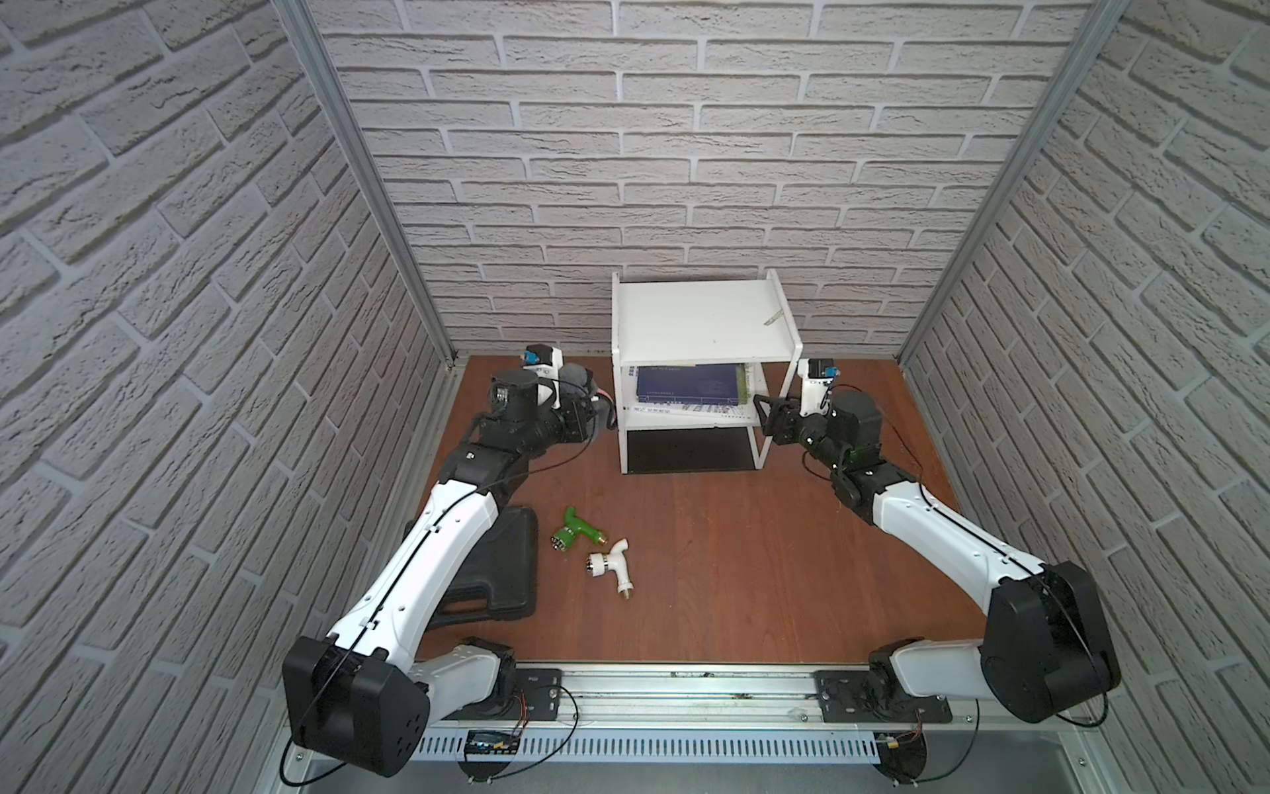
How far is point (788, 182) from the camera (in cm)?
92.0
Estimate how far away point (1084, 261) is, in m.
0.748
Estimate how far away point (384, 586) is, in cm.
43.6
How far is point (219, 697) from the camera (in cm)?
61.5
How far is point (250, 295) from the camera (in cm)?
64.3
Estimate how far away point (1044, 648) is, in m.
0.421
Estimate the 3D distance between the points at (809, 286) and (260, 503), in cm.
109.0
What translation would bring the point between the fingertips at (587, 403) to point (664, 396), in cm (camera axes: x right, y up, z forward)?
12.8, 1.3, 9.2
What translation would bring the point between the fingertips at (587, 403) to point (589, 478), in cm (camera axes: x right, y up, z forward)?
-2.5, -15.7, 21.6
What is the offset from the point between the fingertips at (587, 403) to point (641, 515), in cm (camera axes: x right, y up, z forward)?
8.3, -22.3, 17.1
